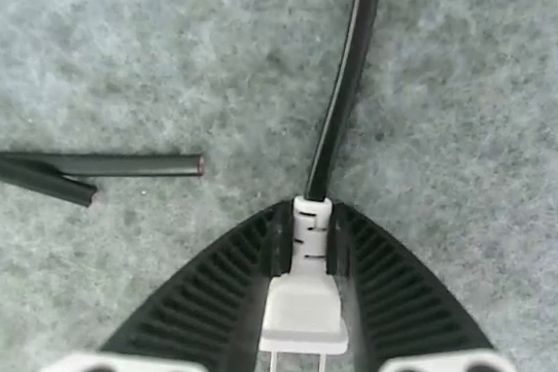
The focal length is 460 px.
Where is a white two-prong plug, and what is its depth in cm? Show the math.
Pixel: (303, 322)
Endpoints: (303, 198), (303, 352)
Apparent span = 352 - 198 = 154 px
Actual span ≈ 3.9 cm
Distance = focal length * actual span / apparent span = 460 * 3.9 / 154 = 11.6 cm
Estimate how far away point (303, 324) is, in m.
0.121
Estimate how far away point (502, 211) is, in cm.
12.1
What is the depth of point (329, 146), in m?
0.111
